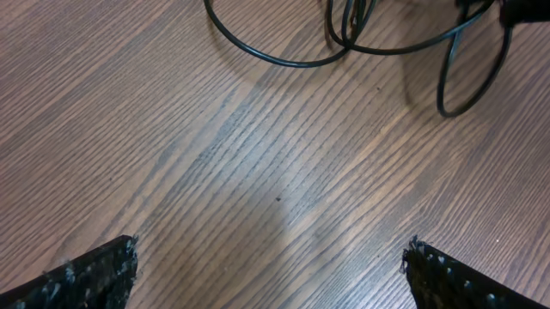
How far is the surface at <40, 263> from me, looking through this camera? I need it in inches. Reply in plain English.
In camera coordinates, the surface at <40, 263> has a depth of 8.4 inches.
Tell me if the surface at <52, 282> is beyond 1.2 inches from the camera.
Yes
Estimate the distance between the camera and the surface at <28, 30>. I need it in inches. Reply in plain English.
From where the picture was taken, the surface at <28, 30> is about 9.5 inches away.
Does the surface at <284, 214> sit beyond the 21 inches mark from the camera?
No
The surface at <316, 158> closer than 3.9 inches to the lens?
No
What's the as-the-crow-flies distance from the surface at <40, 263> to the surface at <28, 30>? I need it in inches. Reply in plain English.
From the surface at <40, 263> to the surface at <28, 30> it is 7.8 inches.
